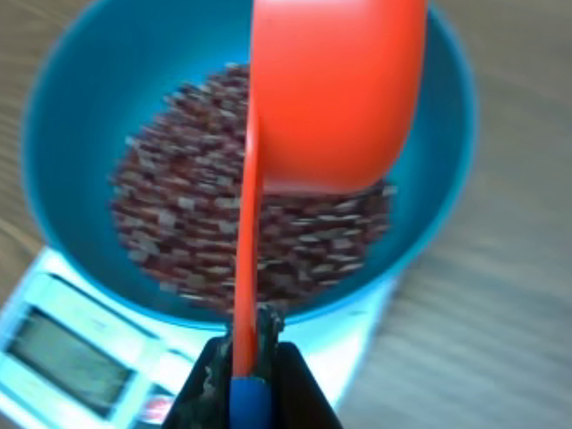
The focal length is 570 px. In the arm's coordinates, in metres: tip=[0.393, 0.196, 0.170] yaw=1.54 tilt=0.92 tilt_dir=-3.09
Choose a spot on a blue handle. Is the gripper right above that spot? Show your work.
Blue handle: pixel (249, 391)
Going straight down, the gripper lands at: (265, 369)
Gap right in the image ≈ 0.001 m
Gap up in the image ≈ -0.006 m
Image right, in the arm's axes = (cos(yaw), sin(yaw)) = (cos(1.54), sin(1.54)) = (0.031, 1.000)
Image up, in the arm's axes = (-sin(yaw), cos(yaw)) = (-1.000, 0.031)
Move = gap right × image right + gap up × image up = 0.001 × (0.031, 1.000) + (-0.006) × (-1.000, 0.031) = (0.006, 0.001) m
Goal = tip + move = (0.393, 0.196) + (0.006, 0.001) = (0.399, 0.197) m
Length of the move = √(0.006² + 0.001²) = 0.006 m
Lined up (within 0.02 m)? 0.006 < 0.02, so yes
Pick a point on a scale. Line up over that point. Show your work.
Scale: pixel (80, 363)
Going straight down, the gripper lands at: (265, 369)
Gap right in the image ≈ -0.102 m
Gap up in the image ≈ 0.023 m
Image right, in the arm's axes = (cos(yaw), sin(yaw)) = (cos(1.54), sin(1.54)) = (0.031, 1.000)
Image up, in the arm's axes = (-sin(yaw), cos(yaw)) = (-1.000, 0.031)
Move = gap right × image right + gap up × image up = -0.102 × (0.031, 1.000) + 0.023 × (-1.000, 0.031) = (-0.026, -0.101) m
Goal = tip + move = (0.393, 0.196) + (-0.026, -0.101) = (0.367, 0.095) m
Length of the move = √((-0.026)² + (-0.101)²) = 0.104 m
Lined up to begin with (within 0.02 m)? 0.104 ≥ 0.02, so no
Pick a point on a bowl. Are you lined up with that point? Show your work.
Bowl: pixel (160, 32)
Going straight down, the gripper lands at: (265, 369)
Gap right in the image ≈ -0.062 m
Gap up in the image ≈ 0.162 m
Image right, in the arm's axes = (cos(yaw), sin(yaw)) = (cos(1.54), sin(1.54)) = (0.031, 1.000)
Image up, in the arm's axes = (-sin(yaw), cos(yaw)) = (-1.000, 0.031)
Move = gap right × image right + gap up × image up = -0.062 × (0.031, 1.000) + 0.162 × (-1.000, 0.031) = (-0.164, -0.057) m
Goal = tip + move = (0.393, 0.196) + (-0.164, -0.057) = (0.229, 0.139) m
Length of the move = √((-0.164)² + (-0.057)²) = 0.174 m
Lined up (within 0.02 m)? 0.174 ≥ 0.02, so no
